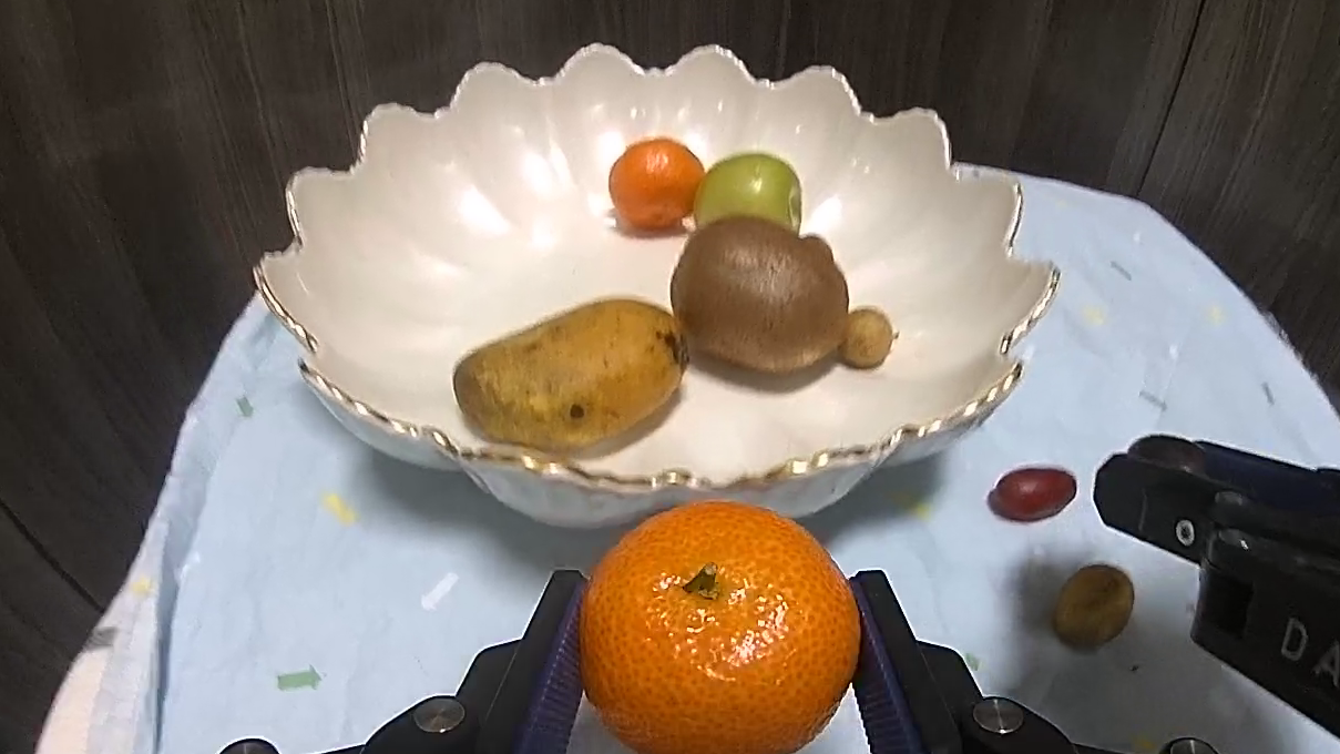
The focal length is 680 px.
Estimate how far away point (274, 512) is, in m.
0.194
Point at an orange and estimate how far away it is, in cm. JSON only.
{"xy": [715, 622], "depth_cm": 9.3}
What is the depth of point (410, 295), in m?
0.253
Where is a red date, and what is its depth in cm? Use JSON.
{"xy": [1030, 492], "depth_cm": 21.5}
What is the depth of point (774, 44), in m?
0.624
